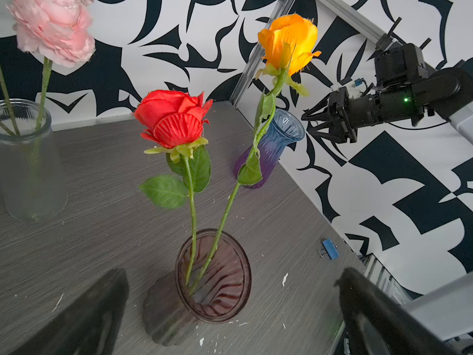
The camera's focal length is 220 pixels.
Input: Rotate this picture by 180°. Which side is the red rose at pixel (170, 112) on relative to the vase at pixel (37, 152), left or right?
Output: left
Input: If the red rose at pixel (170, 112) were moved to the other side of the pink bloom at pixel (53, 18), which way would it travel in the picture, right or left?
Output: left
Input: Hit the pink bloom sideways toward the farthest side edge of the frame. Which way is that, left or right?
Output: right
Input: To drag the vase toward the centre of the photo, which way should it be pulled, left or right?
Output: right
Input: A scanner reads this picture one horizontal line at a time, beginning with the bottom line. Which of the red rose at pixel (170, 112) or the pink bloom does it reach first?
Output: the red rose
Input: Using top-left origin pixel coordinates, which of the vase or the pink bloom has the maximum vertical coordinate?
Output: the vase
